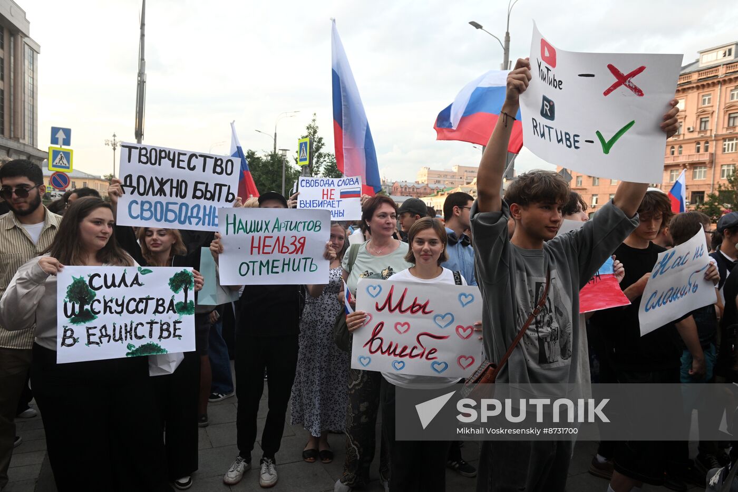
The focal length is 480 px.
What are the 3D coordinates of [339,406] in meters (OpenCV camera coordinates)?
(-0.27, 1.44, 4.34)

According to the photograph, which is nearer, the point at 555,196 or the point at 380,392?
the point at 555,196

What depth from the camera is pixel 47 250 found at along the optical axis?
9.47 feet

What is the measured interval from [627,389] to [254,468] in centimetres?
289

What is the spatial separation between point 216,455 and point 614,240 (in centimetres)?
359

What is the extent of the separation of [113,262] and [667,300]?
3604mm

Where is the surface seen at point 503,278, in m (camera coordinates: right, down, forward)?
(0.58, 0.14, 2.07)

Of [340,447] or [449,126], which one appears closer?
[340,447]

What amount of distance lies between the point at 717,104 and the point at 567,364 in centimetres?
6923

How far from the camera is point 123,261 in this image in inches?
119

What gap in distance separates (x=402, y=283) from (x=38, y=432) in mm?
4006

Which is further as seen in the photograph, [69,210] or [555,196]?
[69,210]

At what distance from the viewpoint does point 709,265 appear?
3.48 metres

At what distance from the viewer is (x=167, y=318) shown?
9.98 feet

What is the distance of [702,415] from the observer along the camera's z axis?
3.90 m

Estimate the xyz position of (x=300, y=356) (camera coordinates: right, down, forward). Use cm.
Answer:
(-61, 99, 435)

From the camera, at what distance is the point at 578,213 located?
393cm

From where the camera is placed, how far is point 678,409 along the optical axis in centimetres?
325

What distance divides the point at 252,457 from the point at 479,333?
7.99 feet

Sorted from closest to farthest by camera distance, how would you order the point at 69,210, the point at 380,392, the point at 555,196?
1. the point at 555,196
2. the point at 69,210
3. the point at 380,392

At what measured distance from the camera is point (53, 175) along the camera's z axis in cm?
1255

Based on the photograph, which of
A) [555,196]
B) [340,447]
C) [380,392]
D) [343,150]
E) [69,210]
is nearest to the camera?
[555,196]

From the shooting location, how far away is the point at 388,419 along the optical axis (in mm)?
3113
